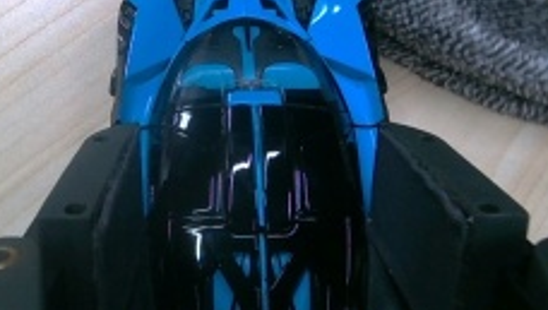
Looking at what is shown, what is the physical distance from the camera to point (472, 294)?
7.3cm

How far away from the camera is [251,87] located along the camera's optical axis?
0.343ft

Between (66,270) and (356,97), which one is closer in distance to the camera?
(66,270)

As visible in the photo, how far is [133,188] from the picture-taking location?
0.279 feet

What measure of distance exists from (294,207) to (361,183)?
13 mm

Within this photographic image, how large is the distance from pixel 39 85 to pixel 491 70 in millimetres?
126

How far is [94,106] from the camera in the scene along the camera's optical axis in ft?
0.472

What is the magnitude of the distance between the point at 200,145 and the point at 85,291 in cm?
3.3

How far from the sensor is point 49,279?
0.206 feet

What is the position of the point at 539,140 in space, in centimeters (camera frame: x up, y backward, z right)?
(0.4, -15.3, 7.2)

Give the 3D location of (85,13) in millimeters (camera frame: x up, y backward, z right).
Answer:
(45, -159, -60)

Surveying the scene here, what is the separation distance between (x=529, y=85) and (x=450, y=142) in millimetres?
25

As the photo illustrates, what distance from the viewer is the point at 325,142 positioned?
3.75 inches

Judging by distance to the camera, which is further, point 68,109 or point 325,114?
point 68,109

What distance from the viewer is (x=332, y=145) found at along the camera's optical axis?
0.096m

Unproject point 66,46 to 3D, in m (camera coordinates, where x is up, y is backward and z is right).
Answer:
(0.033, -0.152, -0.064)

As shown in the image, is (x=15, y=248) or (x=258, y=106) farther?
(x=258, y=106)

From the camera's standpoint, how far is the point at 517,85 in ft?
0.480

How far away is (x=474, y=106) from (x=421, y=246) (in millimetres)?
87

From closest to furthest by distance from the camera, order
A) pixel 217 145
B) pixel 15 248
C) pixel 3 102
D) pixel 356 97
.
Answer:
pixel 15 248, pixel 217 145, pixel 356 97, pixel 3 102

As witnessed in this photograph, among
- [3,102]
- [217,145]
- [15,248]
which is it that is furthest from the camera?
[3,102]

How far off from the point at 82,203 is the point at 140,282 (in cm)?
2.1

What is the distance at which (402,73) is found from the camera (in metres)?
0.159
